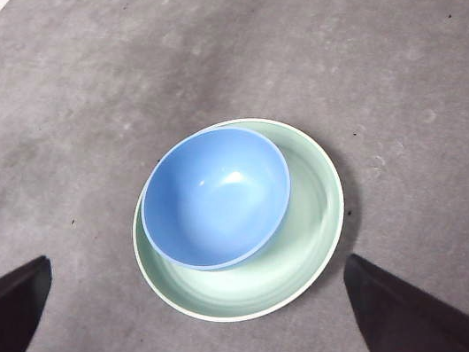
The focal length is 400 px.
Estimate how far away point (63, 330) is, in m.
0.399
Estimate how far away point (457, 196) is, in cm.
32.3
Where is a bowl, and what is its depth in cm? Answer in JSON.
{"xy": [216, 196], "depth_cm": 40.6}
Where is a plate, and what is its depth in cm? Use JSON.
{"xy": [314, 217], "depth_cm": 35.8}
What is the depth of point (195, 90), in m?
0.497
